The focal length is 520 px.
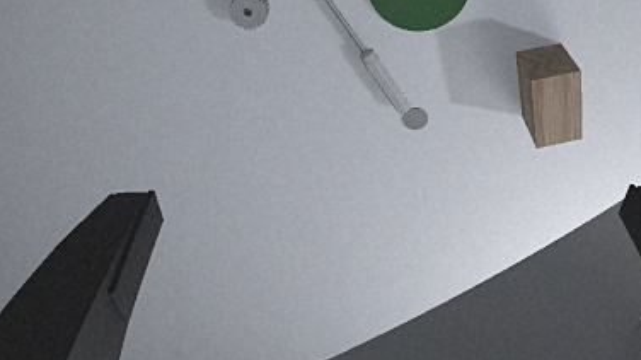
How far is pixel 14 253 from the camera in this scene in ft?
2.267

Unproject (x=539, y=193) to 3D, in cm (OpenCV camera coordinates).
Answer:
(25.0, 1.7, 55.8)

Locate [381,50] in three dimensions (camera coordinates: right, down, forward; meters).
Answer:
(0.054, -0.117, 0.458)

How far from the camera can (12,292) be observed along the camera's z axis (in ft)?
2.501

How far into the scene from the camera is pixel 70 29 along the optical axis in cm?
45.6

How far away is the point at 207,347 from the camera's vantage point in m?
0.807

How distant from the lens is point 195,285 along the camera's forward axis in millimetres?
699

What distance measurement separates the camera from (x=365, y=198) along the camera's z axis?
0.576m

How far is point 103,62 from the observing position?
1.572ft

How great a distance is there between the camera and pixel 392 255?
635 millimetres

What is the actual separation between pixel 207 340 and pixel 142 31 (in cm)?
51.8

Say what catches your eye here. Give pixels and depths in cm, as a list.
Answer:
- block (549, 94): 41.3 cm
- gear (244, 5): 42.2 cm
- coin (415, 118): 50.1 cm
- screwdriver (372, 63): 45.1 cm
